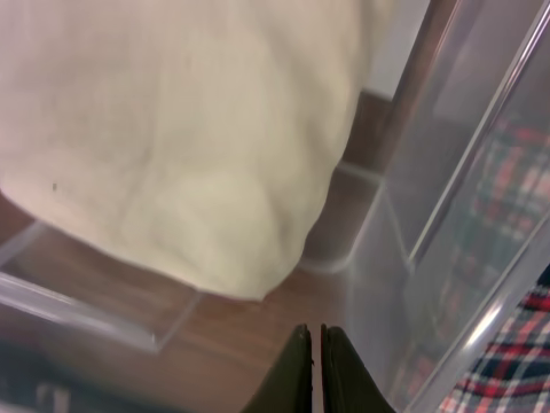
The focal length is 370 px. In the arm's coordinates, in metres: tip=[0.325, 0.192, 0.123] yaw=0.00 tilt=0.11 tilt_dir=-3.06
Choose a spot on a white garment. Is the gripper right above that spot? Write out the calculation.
White garment: at (171, 104)
Where the gripper would land: (351, 169)
Offset right in the image: about -0.074 m
Offset up in the image: about 0.044 m
Image right, in the arm's axes = (cos(yaw), sin(yaw)) = (cos(0.00), sin(0.00)) = (1.000, 0.000)
Image up, in the arm's axes = (-sin(yaw), cos(yaw)) = (0.000, 1.000)
Move = offset right * image right + offset up * image up = -0.074 * (1.000, 0.000) + 0.044 * (0.000, 1.000) = (-0.074, 0.044) m
New position = tip + move = (0.325, 0.192) + (-0.074, 0.044) = (0.251, 0.236) m
Length of the move = sqrt((-0.074)^2 + 0.044^2) = 0.086 m
Lined up (within 0.02 m)? 0.086 >= 0.02, so no
